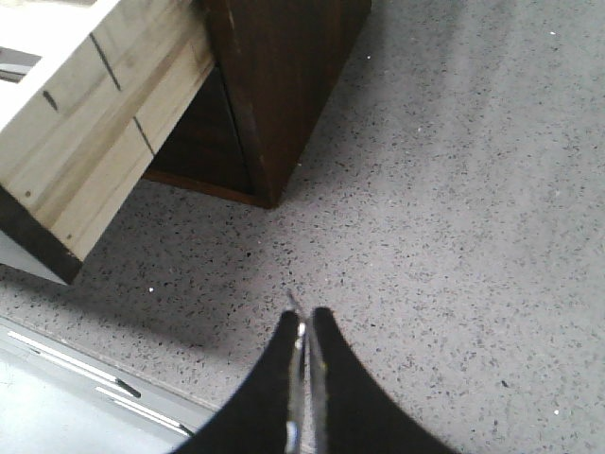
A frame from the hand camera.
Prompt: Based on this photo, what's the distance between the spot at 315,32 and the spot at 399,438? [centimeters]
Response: 28.5 cm

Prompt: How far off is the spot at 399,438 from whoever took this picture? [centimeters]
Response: 6.5 cm

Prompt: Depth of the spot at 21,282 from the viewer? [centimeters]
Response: 30.0 cm

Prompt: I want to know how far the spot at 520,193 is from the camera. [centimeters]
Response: 30.9 cm

